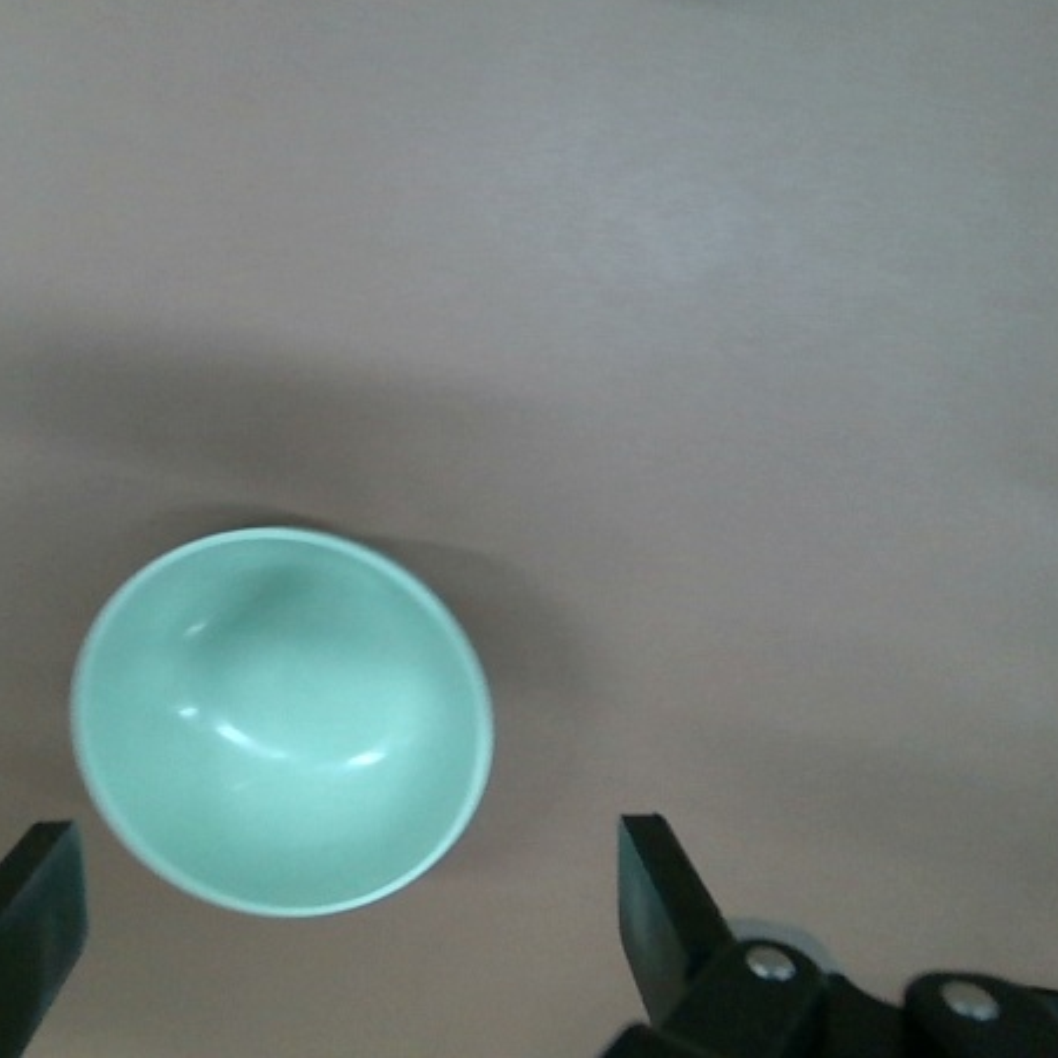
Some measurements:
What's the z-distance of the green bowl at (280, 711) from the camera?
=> Roughly 341 millimeters
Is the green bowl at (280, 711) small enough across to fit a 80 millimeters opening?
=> No
